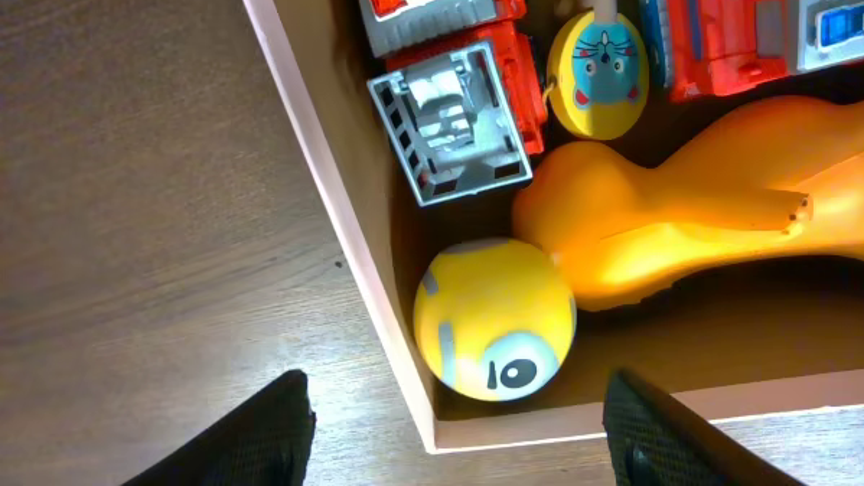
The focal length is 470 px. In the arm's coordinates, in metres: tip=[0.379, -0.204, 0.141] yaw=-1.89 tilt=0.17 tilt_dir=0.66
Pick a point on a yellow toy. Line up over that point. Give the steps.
Yellow toy: at (495, 312)
Spot straight below the gripper: (493, 235)
Offset right in the image ≈ 0.004 m
Offset up in the image ≈ -0.020 m
Image right, in the arm's axes = (cos(yaw), sin(yaw)) = (cos(-1.89), sin(-1.89)) = (-0.314, -0.949)
Image up, in the arm's axes = (-sin(yaw), cos(yaw)) = (0.949, -0.314)
Move = offset right × image right + offset up × image up = 0.004 × (-0.314, -0.949) + (-0.020) × (0.949, -0.314) = (-0.020, 0.002) m
Goal = tip + move = (0.379, -0.204) + (-0.020, 0.002) = (0.359, -0.202) m
Length of the move = √((-0.020)² + 0.002²) = 0.02010 m
Lined up before the move (within 0.02 m)? 0.02010 ≥ 0.02, so no
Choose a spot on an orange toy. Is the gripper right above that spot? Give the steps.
Orange toy: at (776, 188)
Spot straight below the gripper: (493, 235)
Offset right in the image ≈ 0.093 m
Offset up in the image ≈ 0.024 m
Image right, in the arm's axes = (cos(yaw), sin(yaw)) = (cos(-1.89), sin(-1.89)) = (-0.314, -0.949)
Image up, in the arm's axes = (-sin(yaw), cos(yaw)) = (0.949, -0.314)
Move = offset right × image right + offset up × image up = 0.093 × (-0.314, -0.949) + 0.024 × (0.949, -0.314) = (-0.006, -0.096) m
Goal = tip + move = (0.379, -0.204) + (-0.006, -0.096) = (0.373, -0.300) m
Length of the move = √((-0.006)² + (-0.096)²) = 0.096 m
Lined up (within 0.02 m)? 0.096 ≥ 0.02, so no
